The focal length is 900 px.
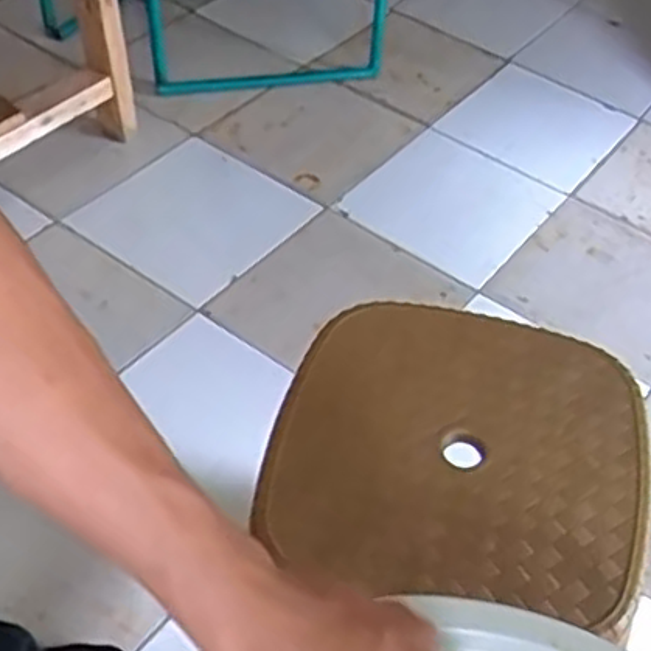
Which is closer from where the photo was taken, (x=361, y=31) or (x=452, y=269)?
(x=452, y=269)

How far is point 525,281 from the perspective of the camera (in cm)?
138.7

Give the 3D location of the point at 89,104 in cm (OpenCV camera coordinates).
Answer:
(-36.6, -34.7, 144.6)

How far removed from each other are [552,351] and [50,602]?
62.3 centimetres

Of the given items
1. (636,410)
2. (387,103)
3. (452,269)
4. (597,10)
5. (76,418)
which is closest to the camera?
(76,418)

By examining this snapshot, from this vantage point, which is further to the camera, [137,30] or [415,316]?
[137,30]

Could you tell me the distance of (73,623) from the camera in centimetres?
99.6

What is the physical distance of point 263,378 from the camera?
1.260 meters

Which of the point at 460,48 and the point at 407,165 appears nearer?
the point at 407,165

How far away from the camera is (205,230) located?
4.670 ft

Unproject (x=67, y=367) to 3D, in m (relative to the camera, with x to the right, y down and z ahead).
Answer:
(-0.095, 0.015, 0.347)

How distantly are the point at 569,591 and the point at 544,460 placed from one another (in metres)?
0.098

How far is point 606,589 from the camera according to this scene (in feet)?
1.862

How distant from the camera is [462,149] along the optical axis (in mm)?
1546

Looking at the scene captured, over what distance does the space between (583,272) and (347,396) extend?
32.29 inches

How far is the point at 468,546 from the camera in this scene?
1.921 feet

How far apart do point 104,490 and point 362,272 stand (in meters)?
0.999

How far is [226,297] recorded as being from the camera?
134.0cm

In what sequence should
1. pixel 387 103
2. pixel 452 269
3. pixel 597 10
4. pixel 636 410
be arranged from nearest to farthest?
1. pixel 636 410
2. pixel 452 269
3. pixel 387 103
4. pixel 597 10

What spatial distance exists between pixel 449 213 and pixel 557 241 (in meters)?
0.186

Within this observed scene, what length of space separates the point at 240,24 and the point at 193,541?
154.9cm

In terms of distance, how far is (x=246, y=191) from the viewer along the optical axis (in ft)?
4.841

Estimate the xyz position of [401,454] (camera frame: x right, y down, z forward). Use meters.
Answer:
(0.054, 0.090, 0.634)
